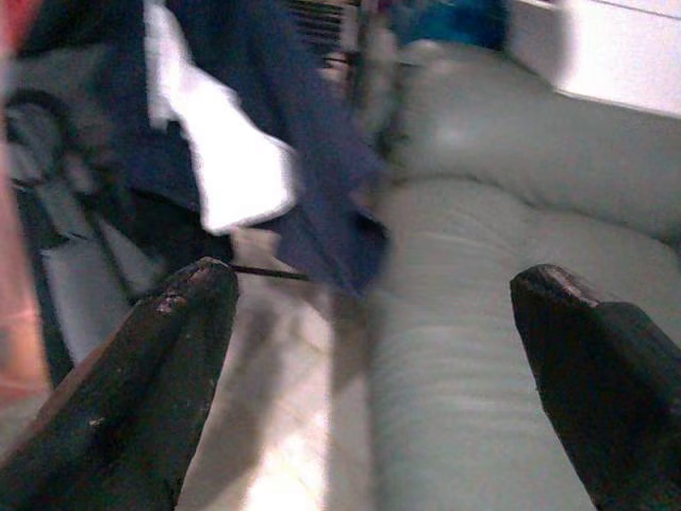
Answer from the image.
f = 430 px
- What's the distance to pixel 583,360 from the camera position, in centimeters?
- around 7.5 cm
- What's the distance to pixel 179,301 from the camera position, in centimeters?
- around 7.5 cm
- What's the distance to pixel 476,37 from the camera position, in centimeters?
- around 95.0 cm
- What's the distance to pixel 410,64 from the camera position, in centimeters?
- around 85.1 cm
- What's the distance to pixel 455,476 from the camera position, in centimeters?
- around 41.1 cm
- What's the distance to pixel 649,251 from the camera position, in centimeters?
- around 80.9 cm
